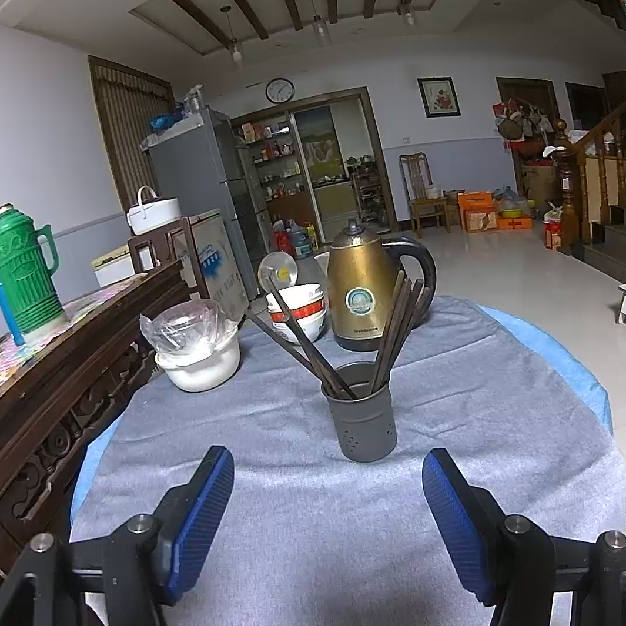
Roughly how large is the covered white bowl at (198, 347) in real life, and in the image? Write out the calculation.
Physical size ≈ 17.5 cm
Opposite edges: (181, 303), (212, 388)
Size in the image = √((212 − 181)² + (388 − 303)²) = 90 px
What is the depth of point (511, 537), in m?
0.070
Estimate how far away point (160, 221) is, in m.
1.780
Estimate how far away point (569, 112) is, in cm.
338.6
